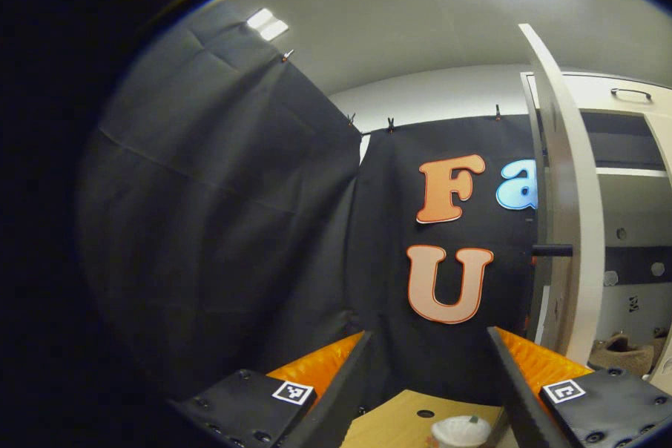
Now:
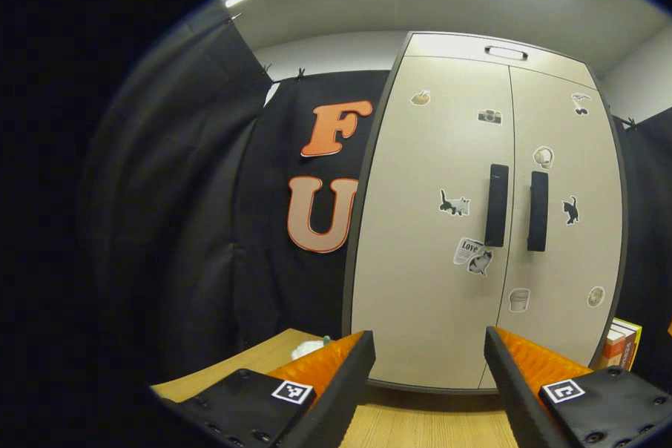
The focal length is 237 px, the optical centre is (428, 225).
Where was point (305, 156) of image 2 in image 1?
[421, 222]
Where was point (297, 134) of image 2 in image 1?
[407, 196]
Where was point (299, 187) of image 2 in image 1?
[419, 257]
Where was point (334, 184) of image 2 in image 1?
[460, 254]
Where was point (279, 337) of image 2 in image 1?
[395, 400]
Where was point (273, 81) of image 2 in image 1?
[362, 134]
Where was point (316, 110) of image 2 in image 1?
[422, 167]
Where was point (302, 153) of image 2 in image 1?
[418, 219]
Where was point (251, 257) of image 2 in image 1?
[367, 327]
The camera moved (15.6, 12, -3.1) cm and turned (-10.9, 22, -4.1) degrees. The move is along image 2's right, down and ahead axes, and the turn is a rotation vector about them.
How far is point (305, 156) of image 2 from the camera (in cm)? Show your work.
In image 1: (421, 222)
Lens distortion: too large to triangulate
Estimated depth ~ 85.3 cm
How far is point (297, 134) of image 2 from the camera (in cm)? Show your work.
In image 1: (407, 196)
Lens distortion: too large to triangulate
Estimated depth ~ 86.0 cm
